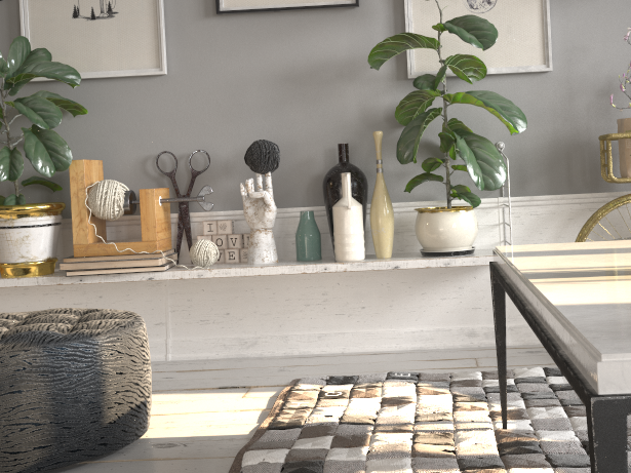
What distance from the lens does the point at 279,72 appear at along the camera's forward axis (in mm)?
3681

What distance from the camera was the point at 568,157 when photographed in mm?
3567

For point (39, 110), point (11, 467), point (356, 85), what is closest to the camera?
point (11, 467)

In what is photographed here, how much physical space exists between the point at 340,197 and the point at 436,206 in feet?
1.36

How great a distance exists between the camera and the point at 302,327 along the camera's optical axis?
12.3 feet

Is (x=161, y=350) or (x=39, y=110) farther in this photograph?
(x=161, y=350)

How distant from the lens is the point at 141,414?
8.45 feet

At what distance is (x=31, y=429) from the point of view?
232cm

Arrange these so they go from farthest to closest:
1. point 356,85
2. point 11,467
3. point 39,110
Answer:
point 356,85, point 39,110, point 11,467

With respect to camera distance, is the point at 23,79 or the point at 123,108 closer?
the point at 23,79

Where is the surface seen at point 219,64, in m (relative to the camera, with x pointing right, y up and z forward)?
(-0.39, 0.70, 3.71)

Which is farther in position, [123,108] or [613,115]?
[123,108]

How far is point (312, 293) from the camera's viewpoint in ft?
12.2

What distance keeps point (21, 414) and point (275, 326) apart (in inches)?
61.1

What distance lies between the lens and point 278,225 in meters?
3.72

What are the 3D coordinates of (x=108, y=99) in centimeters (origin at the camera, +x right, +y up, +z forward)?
(-84, 56, 377)

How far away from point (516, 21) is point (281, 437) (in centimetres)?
195

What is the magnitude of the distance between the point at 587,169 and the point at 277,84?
1.30 m

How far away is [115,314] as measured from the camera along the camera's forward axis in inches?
107

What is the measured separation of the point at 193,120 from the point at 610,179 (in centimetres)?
168

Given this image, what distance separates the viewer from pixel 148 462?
2.43 m

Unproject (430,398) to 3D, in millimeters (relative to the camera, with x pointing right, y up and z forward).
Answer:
(352, -493, 2781)

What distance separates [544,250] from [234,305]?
1850mm
